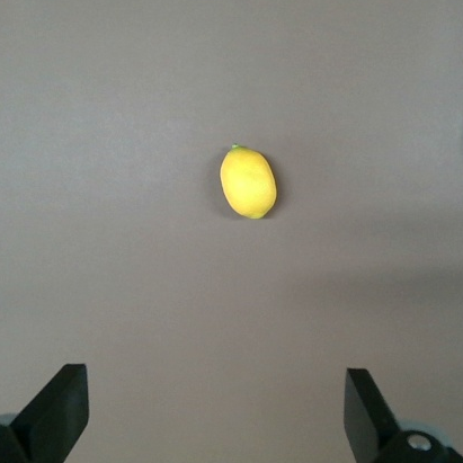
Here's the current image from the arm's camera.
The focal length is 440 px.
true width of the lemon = 6.1 centimetres.
